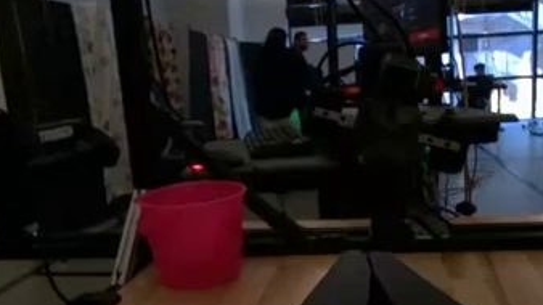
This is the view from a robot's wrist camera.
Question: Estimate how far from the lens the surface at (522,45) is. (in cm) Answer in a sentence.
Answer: The camera sees the surface at (522,45) at a depth of 554.1 centimeters.

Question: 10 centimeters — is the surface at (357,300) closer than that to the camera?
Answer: Yes.

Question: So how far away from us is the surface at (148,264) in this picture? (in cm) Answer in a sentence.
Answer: The surface at (148,264) has a depth from the camera of 77.8 centimeters.

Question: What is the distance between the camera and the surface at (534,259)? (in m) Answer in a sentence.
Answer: From the lens, the surface at (534,259) is about 0.669 meters away.

